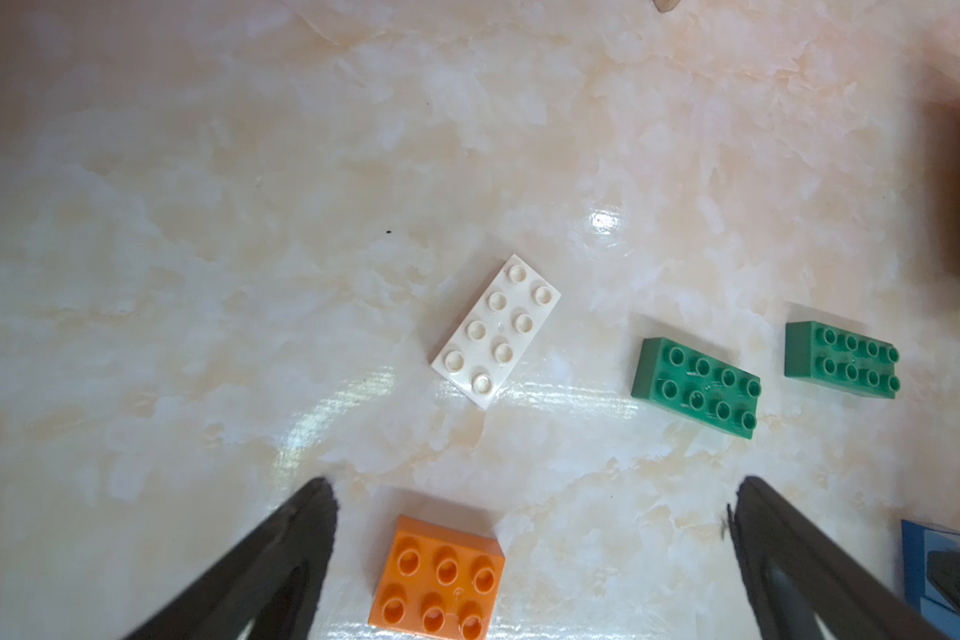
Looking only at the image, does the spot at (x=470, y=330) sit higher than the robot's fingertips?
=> Yep
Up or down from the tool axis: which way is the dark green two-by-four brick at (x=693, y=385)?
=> Down
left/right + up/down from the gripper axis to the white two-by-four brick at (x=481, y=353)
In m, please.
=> Left by 0.027 meters / down by 0.037 meters
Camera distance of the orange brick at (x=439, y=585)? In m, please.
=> 0.174 meters
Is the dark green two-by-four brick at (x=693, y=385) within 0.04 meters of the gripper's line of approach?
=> Nope
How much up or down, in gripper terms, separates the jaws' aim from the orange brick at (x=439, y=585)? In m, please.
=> Down by 0.103 meters
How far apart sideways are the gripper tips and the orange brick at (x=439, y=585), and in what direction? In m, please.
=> Left by 0.041 meters
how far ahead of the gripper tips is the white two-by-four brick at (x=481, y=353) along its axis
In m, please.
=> 0.093 meters
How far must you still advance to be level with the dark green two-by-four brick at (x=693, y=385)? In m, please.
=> 0.108 meters
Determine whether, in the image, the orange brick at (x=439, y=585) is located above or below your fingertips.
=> Below
